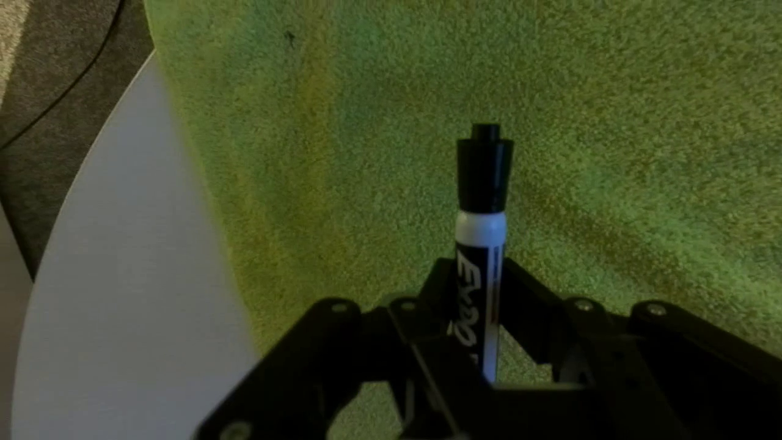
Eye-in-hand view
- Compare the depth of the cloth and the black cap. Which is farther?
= cloth
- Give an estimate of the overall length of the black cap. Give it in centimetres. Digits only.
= 3
